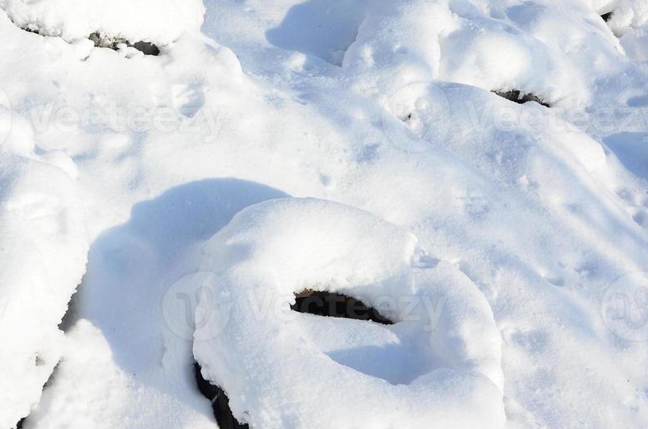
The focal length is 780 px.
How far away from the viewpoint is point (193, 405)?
108 inches

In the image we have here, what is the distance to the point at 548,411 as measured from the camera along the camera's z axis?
307cm

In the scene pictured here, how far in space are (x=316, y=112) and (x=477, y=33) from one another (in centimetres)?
118

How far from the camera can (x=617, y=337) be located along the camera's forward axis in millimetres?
3381

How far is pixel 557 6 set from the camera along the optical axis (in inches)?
194

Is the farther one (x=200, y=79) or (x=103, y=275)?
(x=200, y=79)

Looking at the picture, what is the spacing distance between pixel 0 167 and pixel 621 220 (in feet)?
9.26

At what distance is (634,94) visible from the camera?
4.53m

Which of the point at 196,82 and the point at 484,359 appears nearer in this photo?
the point at 484,359

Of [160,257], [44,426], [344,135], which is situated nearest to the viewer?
[44,426]

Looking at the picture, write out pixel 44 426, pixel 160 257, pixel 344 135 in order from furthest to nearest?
1. pixel 344 135
2. pixel 160 257
3. pixel 44 426

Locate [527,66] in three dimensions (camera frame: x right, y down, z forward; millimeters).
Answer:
(1127, -827, 4360)

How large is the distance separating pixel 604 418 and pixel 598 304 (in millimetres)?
536

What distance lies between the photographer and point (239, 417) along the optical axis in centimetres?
257

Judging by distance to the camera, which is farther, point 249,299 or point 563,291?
point 563,291

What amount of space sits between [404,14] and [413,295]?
1950mm

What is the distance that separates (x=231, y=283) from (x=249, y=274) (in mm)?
74

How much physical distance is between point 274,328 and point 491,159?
172cm

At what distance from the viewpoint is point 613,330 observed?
340cm

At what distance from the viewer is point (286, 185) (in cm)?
347

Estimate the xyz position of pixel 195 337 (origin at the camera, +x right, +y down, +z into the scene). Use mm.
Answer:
(-455, 429, 2748)

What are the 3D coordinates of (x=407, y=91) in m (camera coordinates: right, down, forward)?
(0.42, -0.63, 3.98)

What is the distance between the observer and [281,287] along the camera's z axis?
2845mm
